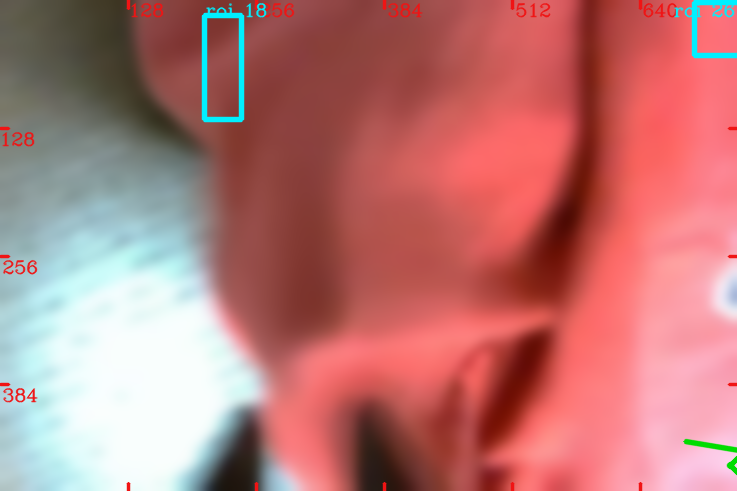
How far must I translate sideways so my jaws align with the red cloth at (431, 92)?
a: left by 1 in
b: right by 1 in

b

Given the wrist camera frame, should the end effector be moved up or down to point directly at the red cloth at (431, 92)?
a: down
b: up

b

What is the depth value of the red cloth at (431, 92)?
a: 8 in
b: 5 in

b

